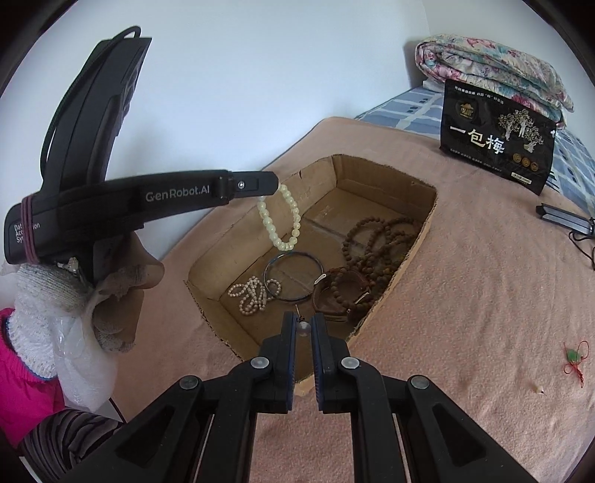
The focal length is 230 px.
Q: Point to a small pearl-like earring, then give the depth in cm.
A: column 303, row 327, 11.7 cm
Q: Tell me if the spot at column 254, row 228 is beyond 10 cm from the camera.
A: yes
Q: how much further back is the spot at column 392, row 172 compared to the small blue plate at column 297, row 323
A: not in this picture
Q: which one closer to camera, the spot at column 172, row 375 or the spot at column 312, row 116?
A: the spot at column 172, row 375
